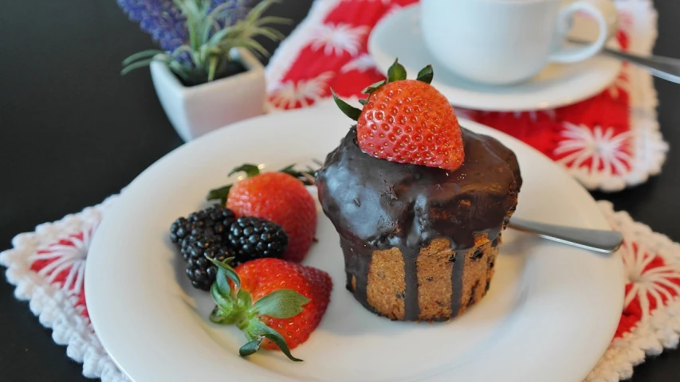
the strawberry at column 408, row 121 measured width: 3.7 centimeters.
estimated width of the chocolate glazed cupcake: 6.5 centimeters.
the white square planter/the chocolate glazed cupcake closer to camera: The chocolate glazed cupcake.
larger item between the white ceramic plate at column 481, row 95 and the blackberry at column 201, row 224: The white ceramic plate.
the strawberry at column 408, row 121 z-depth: 33.2 centimeters.
